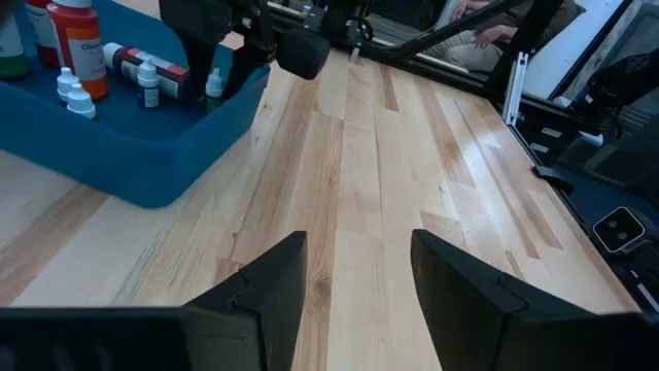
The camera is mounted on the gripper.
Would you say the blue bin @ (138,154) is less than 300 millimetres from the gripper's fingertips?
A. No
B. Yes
B.

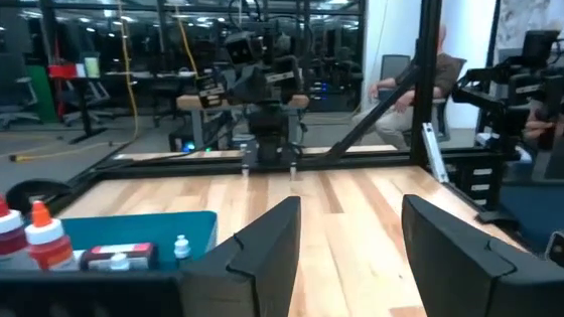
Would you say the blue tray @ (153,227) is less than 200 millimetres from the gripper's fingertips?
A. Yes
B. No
B.

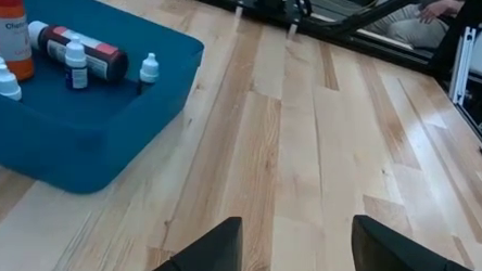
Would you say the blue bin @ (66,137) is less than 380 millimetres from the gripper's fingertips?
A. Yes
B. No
A.

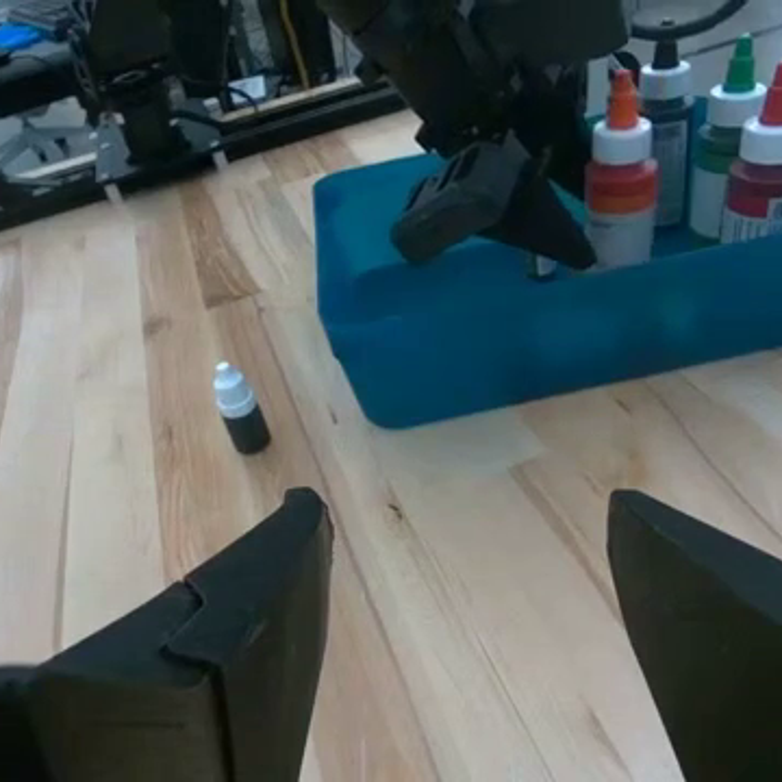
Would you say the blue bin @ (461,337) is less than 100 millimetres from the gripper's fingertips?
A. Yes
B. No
B.

